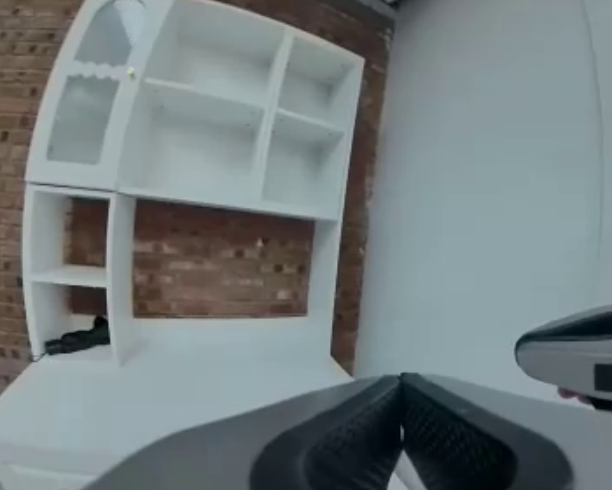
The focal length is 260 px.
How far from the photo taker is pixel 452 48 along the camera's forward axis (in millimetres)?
822

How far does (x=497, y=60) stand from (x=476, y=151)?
0.35m

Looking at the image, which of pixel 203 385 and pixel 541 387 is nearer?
pixel 541 387

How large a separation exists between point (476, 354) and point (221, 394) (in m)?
0.77

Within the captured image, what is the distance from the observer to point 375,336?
120.6 centimetres

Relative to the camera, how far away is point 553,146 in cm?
46.5

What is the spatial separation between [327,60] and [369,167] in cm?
56.4

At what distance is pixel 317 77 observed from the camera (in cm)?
105.7

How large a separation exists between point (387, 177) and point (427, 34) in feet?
2.47

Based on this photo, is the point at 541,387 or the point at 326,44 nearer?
the point at 541,387

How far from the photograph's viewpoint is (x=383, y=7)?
47.29 inches

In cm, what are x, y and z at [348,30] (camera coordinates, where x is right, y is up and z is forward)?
(15.6, 115.4, 118.5)

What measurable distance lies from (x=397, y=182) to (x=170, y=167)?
3.007ft

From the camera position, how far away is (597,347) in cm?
8.7

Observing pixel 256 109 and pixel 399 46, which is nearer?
pixel 256 109

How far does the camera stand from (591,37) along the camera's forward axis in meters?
0.31

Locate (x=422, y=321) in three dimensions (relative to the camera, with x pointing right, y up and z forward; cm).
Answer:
(43.0, -29.9, 91.6)

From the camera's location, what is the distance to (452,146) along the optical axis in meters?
0.82

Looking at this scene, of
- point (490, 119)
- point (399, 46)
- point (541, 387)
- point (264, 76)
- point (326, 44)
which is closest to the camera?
point (541, 387)

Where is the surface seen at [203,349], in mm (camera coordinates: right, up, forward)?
(-377, -364, 939)

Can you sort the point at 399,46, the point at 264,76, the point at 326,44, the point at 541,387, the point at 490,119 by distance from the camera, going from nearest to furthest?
the point at 541,387
the point at 490,119
the point at 326,44
the point at 264,76
the point at 399,46

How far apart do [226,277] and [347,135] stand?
74.7 centimetres

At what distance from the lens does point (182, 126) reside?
94.4 cm
